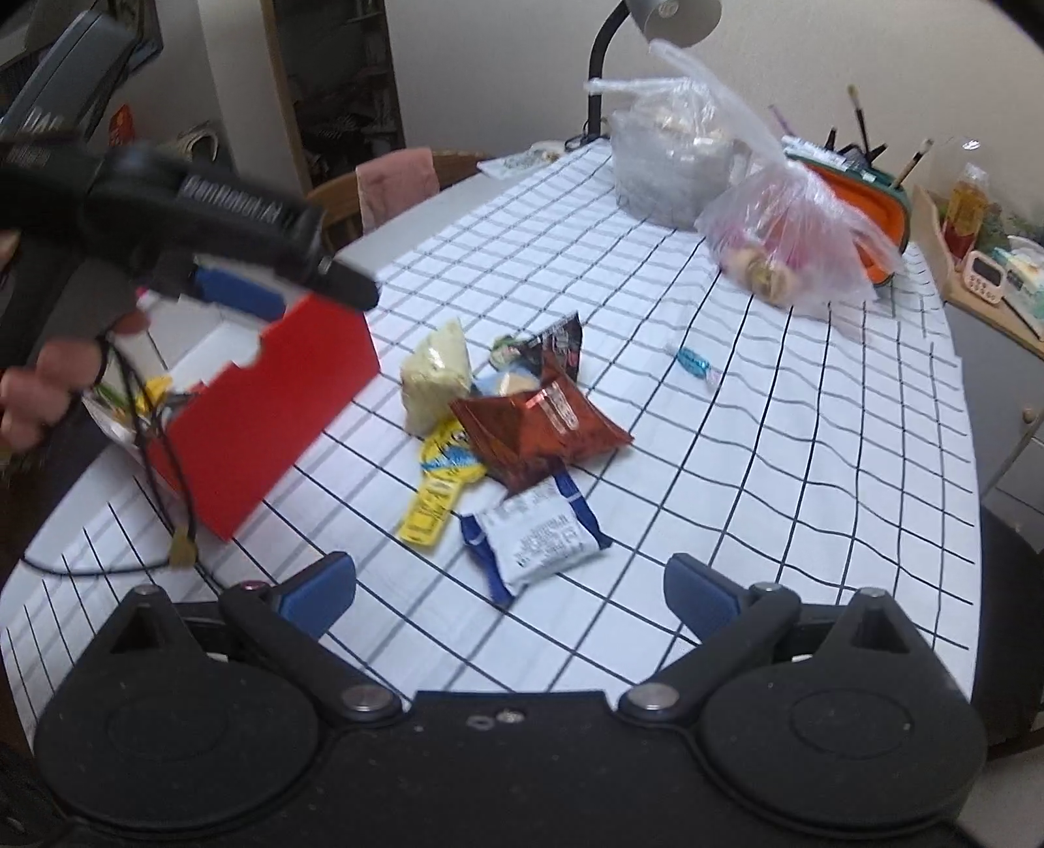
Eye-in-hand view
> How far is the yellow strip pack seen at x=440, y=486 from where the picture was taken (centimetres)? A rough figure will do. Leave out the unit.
33
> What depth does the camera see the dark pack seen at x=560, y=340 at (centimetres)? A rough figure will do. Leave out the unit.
38
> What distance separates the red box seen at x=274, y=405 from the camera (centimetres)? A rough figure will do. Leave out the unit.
32
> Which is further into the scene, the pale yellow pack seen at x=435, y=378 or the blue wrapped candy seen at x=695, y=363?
blue wrapped candy
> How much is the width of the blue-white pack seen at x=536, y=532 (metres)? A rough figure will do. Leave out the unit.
0.05
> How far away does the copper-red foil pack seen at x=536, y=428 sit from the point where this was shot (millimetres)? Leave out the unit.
308
